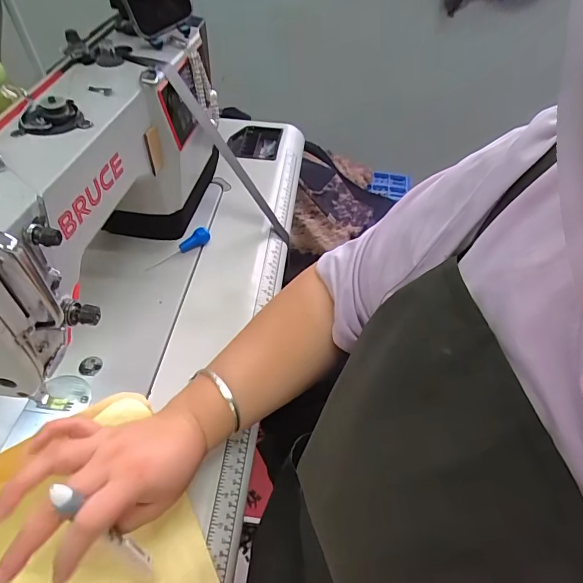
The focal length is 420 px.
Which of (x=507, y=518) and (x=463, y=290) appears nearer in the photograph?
(x=507, y=518)

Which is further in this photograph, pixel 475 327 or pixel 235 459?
pixel 235 459

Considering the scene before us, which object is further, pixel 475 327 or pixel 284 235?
pixel 284 235

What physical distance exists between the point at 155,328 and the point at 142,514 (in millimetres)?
248

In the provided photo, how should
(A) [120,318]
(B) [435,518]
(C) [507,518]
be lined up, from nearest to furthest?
(C) [507,518]
(B) [435,518]
(A) [120,318]

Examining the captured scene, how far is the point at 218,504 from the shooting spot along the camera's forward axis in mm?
386

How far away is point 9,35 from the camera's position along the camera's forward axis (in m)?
0.67

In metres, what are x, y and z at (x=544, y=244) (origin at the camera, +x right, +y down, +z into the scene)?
(0.139, -0.026, 0.229)

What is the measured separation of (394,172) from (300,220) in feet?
1.41

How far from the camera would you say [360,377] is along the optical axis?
287mm

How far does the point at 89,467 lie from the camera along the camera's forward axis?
0.958ft

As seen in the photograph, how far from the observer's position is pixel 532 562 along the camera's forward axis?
180 mm

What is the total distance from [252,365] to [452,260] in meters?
0.20

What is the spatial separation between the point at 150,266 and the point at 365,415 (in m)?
0.40

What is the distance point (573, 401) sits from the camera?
0.20m

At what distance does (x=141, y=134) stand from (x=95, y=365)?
25.8 cm

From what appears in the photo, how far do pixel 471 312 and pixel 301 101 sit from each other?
74.9 cm

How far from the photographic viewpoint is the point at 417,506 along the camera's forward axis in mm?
225

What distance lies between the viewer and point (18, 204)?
11.91 inches

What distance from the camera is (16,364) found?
331mm

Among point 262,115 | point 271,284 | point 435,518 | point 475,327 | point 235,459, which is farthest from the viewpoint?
point 262,115

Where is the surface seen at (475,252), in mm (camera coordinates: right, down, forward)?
(111, -23, 253)

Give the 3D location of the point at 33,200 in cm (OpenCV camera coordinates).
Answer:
(-19.0, -6.7, 30.6)
